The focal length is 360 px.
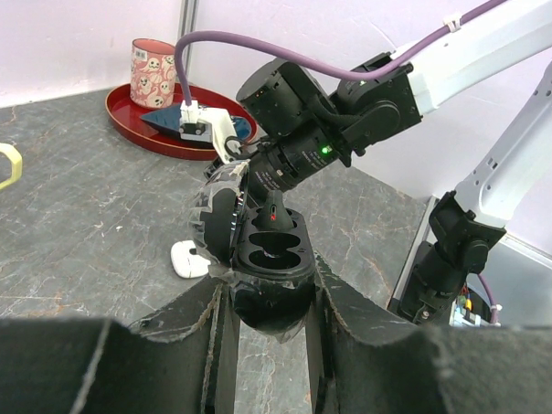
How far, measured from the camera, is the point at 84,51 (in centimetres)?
73.1

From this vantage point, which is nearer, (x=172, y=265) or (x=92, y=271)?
(x=92, y=271)

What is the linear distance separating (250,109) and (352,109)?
96 millimetres

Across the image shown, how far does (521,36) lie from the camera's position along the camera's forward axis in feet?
1.029

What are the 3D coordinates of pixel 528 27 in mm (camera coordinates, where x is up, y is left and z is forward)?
(157, -221, 310)

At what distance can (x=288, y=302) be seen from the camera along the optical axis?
0.097 meters

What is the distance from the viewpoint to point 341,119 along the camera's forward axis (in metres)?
0.343

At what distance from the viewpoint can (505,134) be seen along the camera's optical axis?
0.416m

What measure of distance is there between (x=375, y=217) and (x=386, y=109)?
368 mm

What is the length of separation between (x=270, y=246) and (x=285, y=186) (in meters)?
0.278

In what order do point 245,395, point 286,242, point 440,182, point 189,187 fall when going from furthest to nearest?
point 440,182 → point 189,187 → point 245,395 → point 286,242

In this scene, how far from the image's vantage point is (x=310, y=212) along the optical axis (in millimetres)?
623

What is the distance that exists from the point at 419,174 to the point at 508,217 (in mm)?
366

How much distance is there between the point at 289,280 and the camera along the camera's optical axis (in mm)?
96

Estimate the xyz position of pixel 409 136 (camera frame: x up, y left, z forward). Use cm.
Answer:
(15.2, -29.0, 77.2)

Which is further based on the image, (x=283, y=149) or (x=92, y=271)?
(x=92, y=271)

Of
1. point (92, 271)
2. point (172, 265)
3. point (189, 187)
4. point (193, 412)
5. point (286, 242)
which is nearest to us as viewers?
point (193, 412)

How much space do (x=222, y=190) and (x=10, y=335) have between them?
0.071 m

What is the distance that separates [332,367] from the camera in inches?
2.67

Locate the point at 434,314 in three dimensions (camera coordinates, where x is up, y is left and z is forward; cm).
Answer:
(-15.0, -22.0, 49.0)

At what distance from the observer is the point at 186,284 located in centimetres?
43.0

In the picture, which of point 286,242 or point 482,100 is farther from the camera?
point 482,100

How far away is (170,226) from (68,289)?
0.154 m
